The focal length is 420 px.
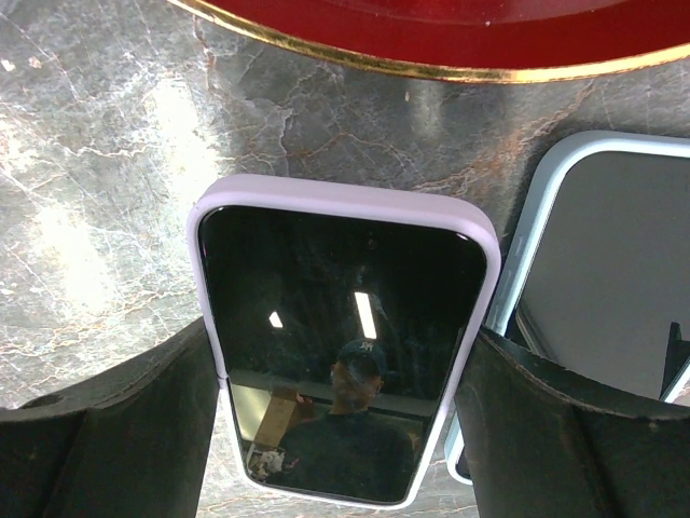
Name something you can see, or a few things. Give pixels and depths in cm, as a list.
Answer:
- light-blue-cased phone (604, 281): 13.2 cm
- lilac-cased phone (345, 335): 11.4 cm

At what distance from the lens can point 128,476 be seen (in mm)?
74

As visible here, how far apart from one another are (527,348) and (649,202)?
5.8cm

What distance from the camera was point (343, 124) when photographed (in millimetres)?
119

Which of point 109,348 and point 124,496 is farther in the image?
point 109,348

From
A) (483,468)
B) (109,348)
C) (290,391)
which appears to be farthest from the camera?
(109,348)

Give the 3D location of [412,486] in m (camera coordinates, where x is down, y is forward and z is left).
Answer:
(0.082, 0.152, -0.025)

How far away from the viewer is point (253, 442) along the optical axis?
145 millimetres

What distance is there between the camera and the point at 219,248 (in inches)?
4.00

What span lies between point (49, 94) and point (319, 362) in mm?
105

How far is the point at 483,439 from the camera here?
0.107 meters

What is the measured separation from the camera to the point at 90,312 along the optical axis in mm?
150

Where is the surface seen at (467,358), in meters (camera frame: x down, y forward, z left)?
(0.028, 0.118, -0.035)

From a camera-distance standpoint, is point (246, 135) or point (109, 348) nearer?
point (246, 135)

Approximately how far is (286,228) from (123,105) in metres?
0.062

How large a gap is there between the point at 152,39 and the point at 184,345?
0.079 m

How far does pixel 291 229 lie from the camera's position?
0.317 feet

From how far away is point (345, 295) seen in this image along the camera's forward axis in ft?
0.350
